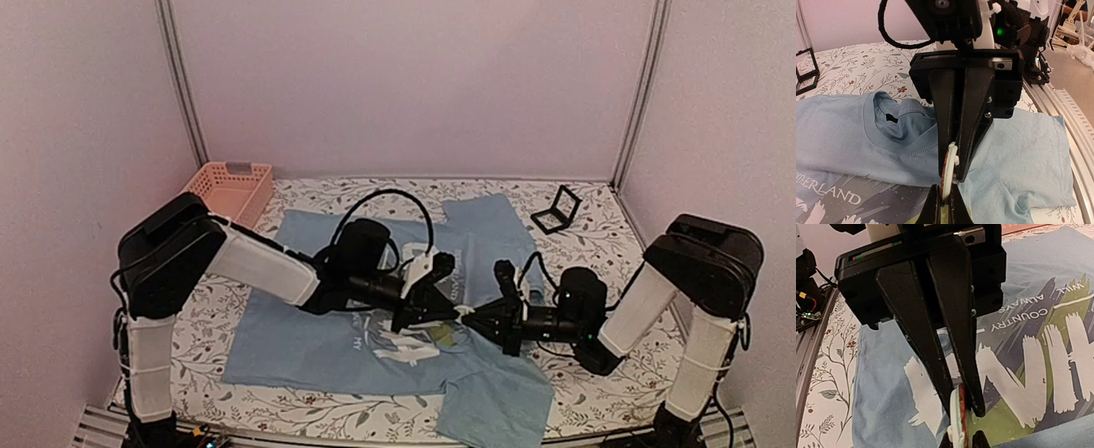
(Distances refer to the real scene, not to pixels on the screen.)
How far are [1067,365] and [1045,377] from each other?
0.025m

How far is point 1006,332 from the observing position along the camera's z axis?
0.265 metres

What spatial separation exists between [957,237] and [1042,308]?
0.192 m

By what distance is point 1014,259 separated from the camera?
0.405 m

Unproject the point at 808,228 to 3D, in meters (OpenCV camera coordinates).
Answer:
(-0.418, -0.310, 0.589)

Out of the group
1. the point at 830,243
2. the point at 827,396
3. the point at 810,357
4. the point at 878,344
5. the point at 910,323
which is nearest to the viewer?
the point at 910,323

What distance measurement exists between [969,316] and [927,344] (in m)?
0.023

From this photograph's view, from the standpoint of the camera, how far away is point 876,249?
129 mm

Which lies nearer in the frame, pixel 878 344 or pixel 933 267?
pixel 933 267

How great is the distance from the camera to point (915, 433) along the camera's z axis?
0.197 meters

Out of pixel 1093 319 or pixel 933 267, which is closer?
pixel 933 267

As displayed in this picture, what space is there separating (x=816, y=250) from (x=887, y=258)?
0.669m

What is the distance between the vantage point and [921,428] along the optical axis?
20.1cm

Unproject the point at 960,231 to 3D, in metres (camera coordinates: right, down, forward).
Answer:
(0.009, -0.061, 0.131)

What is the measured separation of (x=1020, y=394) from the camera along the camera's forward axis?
0.643ft

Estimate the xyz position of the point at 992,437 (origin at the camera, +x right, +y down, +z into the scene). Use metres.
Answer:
(0.036, 0.080, 0.174)

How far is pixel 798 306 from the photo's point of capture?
486 millimetres

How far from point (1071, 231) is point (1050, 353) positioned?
0.378 m

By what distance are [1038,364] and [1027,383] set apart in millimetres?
26

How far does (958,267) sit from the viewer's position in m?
0.113

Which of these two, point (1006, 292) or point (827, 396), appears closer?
point (827, 396)

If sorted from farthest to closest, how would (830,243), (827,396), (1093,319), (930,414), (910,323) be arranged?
(830,243)
(827,396)
(1093,319)
(930,414)
(910,323)

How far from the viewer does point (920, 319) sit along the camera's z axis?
0.108 m
